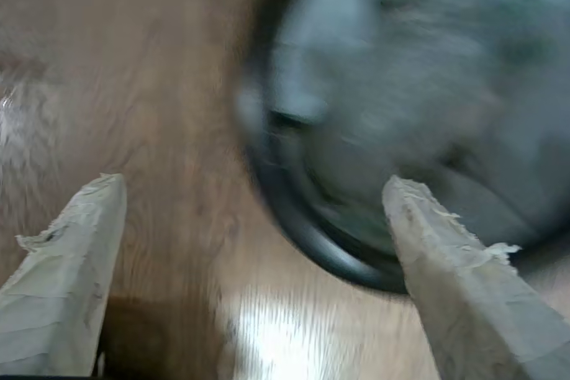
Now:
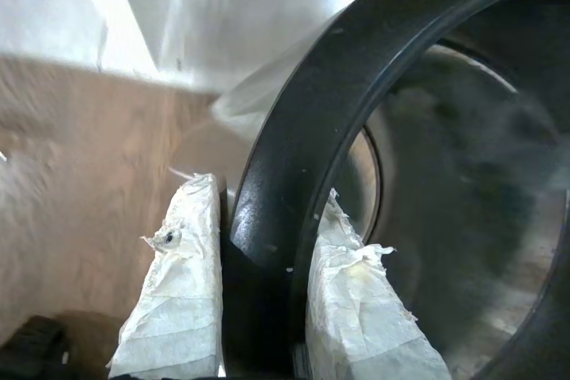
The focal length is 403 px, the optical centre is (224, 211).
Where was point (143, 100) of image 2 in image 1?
[158, 7]
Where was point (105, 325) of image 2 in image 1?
[145, 313]
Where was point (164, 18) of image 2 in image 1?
out of view
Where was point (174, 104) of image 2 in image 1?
[203, 7]
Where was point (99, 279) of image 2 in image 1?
[131, 258]
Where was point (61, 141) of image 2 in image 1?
[55, 82]
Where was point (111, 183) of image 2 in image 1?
[129, 133]
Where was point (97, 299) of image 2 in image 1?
[132, 283]
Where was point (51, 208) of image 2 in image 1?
[58, 174]
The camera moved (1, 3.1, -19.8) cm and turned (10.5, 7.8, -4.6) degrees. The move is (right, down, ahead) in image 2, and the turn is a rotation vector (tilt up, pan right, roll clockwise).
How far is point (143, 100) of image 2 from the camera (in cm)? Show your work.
In image 1: (158, 7)
Lens distortion: small
With the camera's turn undone = (158, 7) rotated by (-10.5, -7.8, 4.6) degrees = (120, 82)
Parallax in x = 120 - 143 = -23 px
Pixels from centre = 120 - 224 = -104 px
Depth = (focal length * move right - pixels from centre * move ahead) / parallax = (403 * 1 - (-104) * (-19.8)) / (-23) = (403 - 2059.2) / (-23) = -1656.2 / (-23) = 72.0 cm
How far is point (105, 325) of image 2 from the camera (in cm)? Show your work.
In image 1: (145, 313)
Lens distortion: small
With the camera's turn undone = (145, 313) rotated by (-10.5, -7.8, 4.6) degrees = (66, 392)
Parallax in y = 392 - 325 = 67 px
Pixels from centre = 392 - 211 = 181 px
Depth = (focal length * move down - pixels from centre * move ahead) / parallax = (403 * 3.1 - 181 * (-19.8)) / 67 = (1249.3 - (-3583.8)) / 67 = 4833.1 / 67 = 72.1 cm
